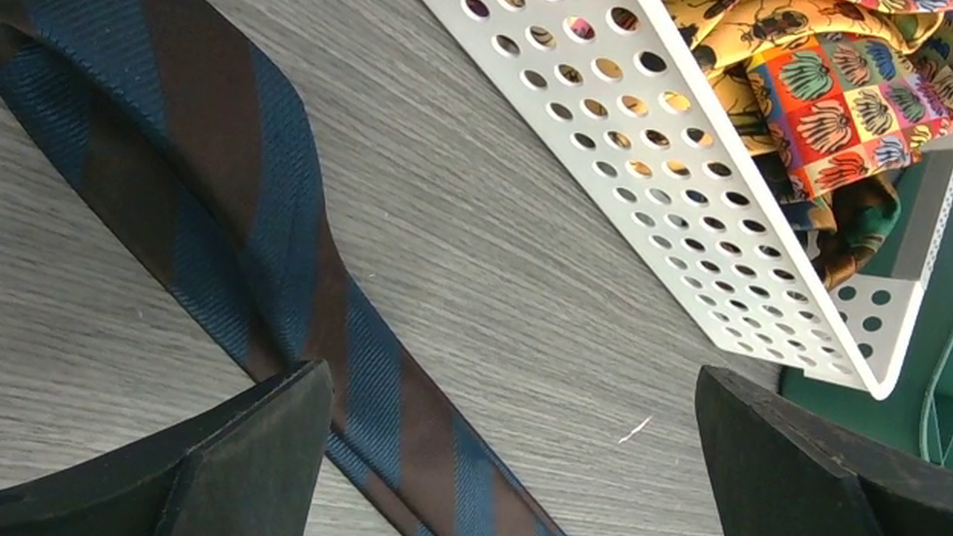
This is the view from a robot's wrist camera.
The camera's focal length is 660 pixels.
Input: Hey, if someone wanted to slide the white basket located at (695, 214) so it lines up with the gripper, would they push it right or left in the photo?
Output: left
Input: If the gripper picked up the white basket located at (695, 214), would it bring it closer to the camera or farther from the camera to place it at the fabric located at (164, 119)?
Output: closer
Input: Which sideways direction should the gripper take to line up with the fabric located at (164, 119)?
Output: left
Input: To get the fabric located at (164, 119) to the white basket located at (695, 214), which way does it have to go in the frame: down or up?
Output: down
